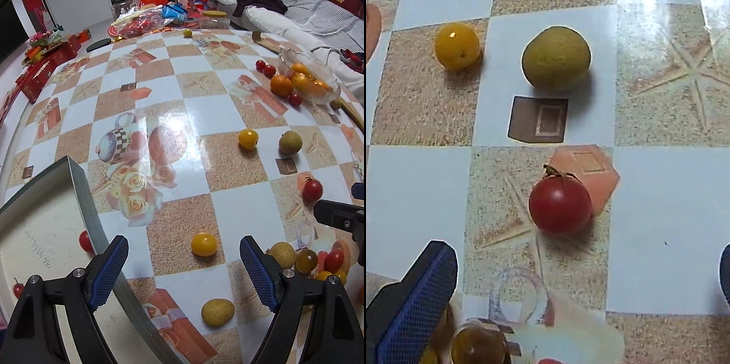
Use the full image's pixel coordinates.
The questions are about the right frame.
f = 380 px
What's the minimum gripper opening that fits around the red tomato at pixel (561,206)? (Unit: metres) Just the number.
0.024

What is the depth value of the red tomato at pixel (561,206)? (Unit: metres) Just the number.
0.133

